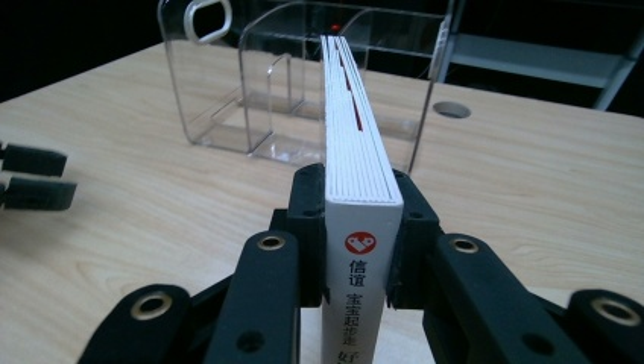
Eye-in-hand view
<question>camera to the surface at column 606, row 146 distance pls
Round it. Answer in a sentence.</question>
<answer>The z-distance from the camera to the surface at column 606, row 146 is 38 centimeters.</answer>
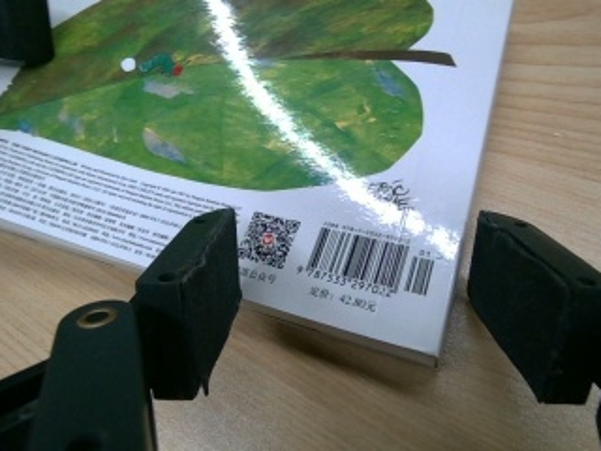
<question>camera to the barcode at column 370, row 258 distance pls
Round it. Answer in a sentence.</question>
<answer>The z-distance from the camera to the barcode at column 370, row 258 is 9 centimeters.</answer>
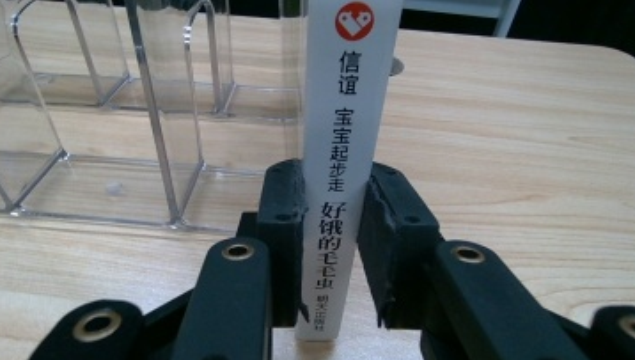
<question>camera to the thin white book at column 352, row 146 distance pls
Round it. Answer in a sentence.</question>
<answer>The z-distance from the camera to the thin white book at column 352, row 146 is 8 centimeters.</answer>
